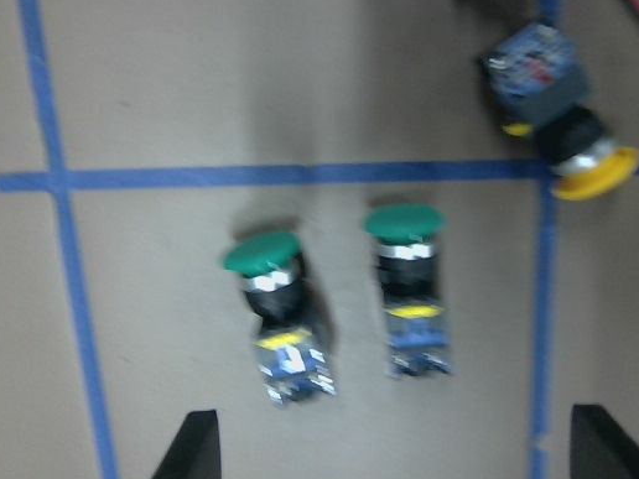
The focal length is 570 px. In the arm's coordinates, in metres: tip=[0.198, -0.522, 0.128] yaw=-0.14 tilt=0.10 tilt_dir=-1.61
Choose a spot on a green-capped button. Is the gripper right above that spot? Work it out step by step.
Green-capped button: at (265, 253)
Where the gripper would land: (368, 269)
Gap right in the image ~ -0.048 m
Gap up in the image ~ 0.019 m
Image right, in the arm's axes = (cos(yaw), sin(yaw)) = (cos(-0.14), sin(-0.14)) = (0.990, -0.140)
Image up, in the arm's axes = (-sin(yaw), cos(yaw)) = (0.140, 0.990)
Move = gap right * image right + gap up * image up = -0.048 * (0.990, -0.140) + 0.019 * (0.140, 0.990) = (-0.045, 0.026) m
New position = tip + move = (0.198, -0.522) + (-0.045, 0.026) = (0.153, -0.496) m
Length of the move = sqrt((-0.045)**2 + 0.026**2) = 0.052 m
Lined up (within 0.02 m)? 0.052 >= 0.02, so no
